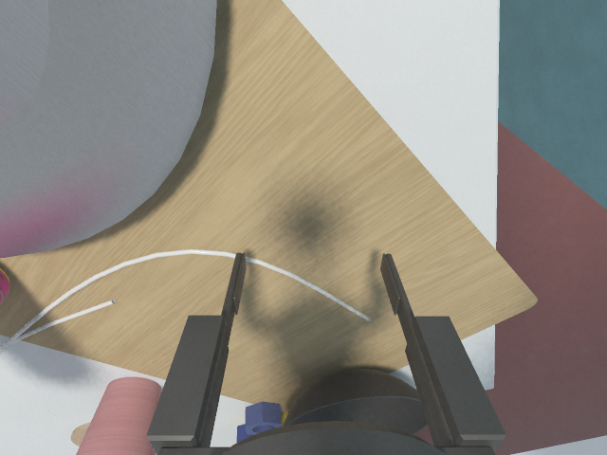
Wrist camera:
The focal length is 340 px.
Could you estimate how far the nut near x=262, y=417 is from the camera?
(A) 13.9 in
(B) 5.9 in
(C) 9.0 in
(A)
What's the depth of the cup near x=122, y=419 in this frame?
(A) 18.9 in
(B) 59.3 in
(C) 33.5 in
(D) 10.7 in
(D)
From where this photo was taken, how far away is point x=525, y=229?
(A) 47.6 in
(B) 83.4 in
(A)
